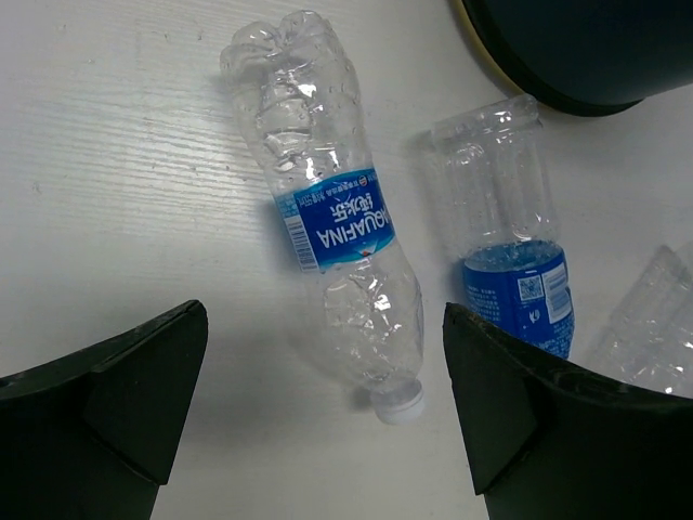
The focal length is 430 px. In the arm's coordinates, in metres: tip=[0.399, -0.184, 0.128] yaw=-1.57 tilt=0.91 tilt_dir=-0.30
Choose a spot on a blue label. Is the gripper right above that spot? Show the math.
Blue label: at (338, 222)
Spot straight below the gripper: (262, 286)
Offset right in the picture ≈ 0.026 m
Offset up in the picture ≈ 0.035 m
Picture right, in the arm's axes = (cos(yaw), sin(yaw)) = (cos(-1.57), sin(-1.57)) = (0.001, -1.000)
Picture up, in the arm's axes = (-sin(yaw), cos(yaw)) = (1.000, 0.001)
Move = offset right × picture right + offset up × picture up = 0.026 × (0.001, -1.000) + 0.035 × (1.000, 0.001) = (0.035, -0.026) m
Goal = tip + move = (0.399, -0.184) + (0.035, -0.026) = (0.434, -0.210) m
Distance to move = √(0.035² + (-0.026)²) = 0.044 m
Lined up (within 0.02 m)? 0.044 ≥ 0.02, so no
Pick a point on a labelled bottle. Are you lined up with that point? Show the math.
Labelled bottle: at (289, 75)
Spot straight below the gripper: (262, 286)
Offset right in the picture ≈ 0.005 m
Offset up in the picture ≈ 0.109 m
Picture right, in the arm's axes = (cos(yaw), sin(yaw)) = (cos(-1.57), sin(-1.57)) = (0.001, -1.000)
Picture up, in the arm's axes = (-sin(yaw), cos(yaw)) = (1.000, 0.001)
Move = offset right × picture right + offset up × picture up = 0.005 × (0.001, -1.000) + 0.109 × (1.000, 0.001) = (0.109, -0.005) m
Goal = tip + move = (0.399, -0.184) + (0.109, -0.005) = (0.508, -0.189) m
Distance to move = √(0.109² + (-0.005)²) = 0.109 m
Lined up (within 0.02 m)? 0.109 ≥ 0.02, so no
